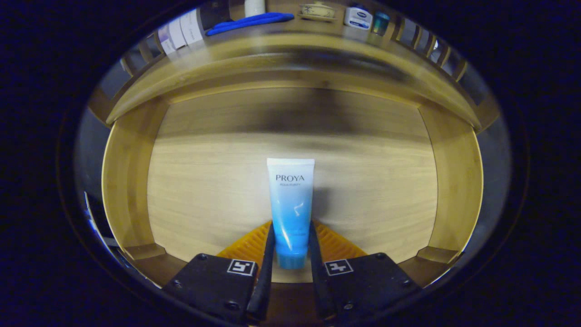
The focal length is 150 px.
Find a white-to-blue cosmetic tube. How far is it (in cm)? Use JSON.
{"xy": [291, 171], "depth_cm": 10.6}
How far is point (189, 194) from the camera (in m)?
0.151
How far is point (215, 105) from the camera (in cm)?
18.3
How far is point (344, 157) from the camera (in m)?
0.166
